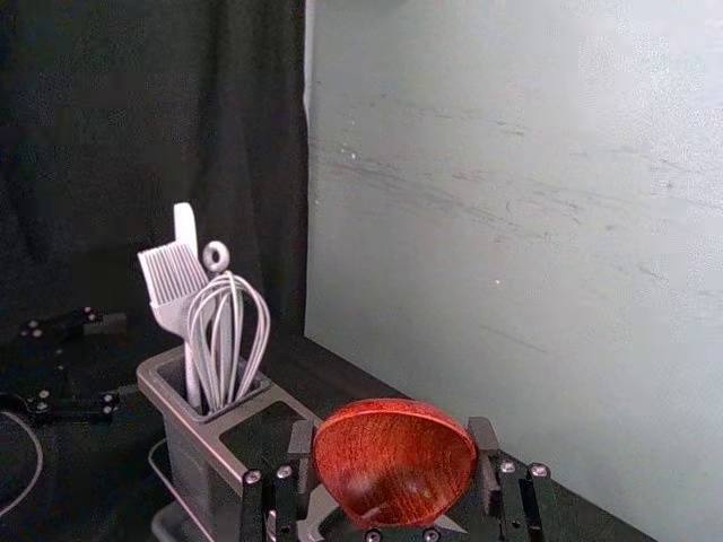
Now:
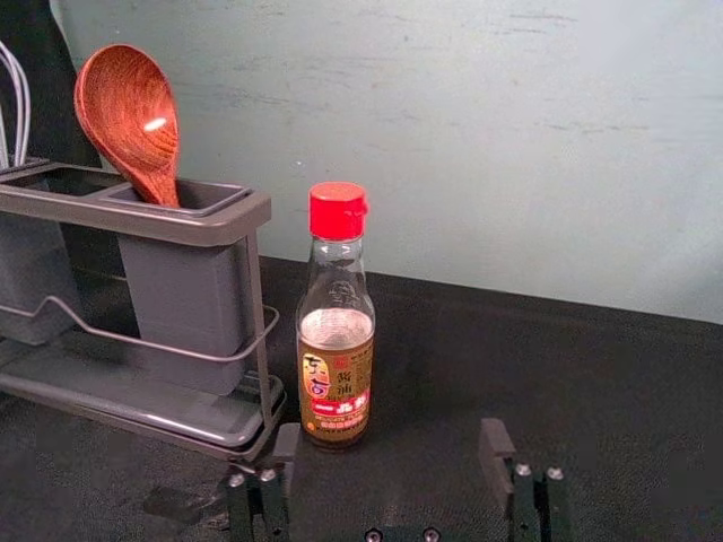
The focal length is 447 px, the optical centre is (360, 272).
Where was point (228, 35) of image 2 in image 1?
[456, 144]
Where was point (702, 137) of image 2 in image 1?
out of view
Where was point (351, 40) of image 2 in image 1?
[595, 174]
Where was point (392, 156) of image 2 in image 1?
[611, 305]
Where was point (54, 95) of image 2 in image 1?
[286, 169]
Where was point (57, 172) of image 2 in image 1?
[274, 405]
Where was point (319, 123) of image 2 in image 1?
[531, 249]
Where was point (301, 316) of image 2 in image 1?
out of view
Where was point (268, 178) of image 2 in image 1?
[459, 286]
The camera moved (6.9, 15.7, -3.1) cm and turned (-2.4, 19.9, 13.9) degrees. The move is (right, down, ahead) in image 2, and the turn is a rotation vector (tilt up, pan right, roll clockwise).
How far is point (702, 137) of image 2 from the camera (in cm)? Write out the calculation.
In image 1: out of view, so can't triangulate
Depth ~ 63.8 cm
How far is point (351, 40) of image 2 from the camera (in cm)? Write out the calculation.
In image 1: (595, 174)
Lens distortion: small
Corrected for the turn = (595, 174) rotated by (2.4, -19.9, -13.9) degrees = (396, 134)
Disparity in y = 134 - 40 = 94 px
Pixels from centre = 134 - 272 = -138 px
Depth = (focal length * move down - pixels from centre * move ahead) / disparity = (447 * 15.7 - (-138) * (-3.1)) / 94 = (7017.9 - 427.8) / 94 = 6590.1 / 94 = 70.1 cm
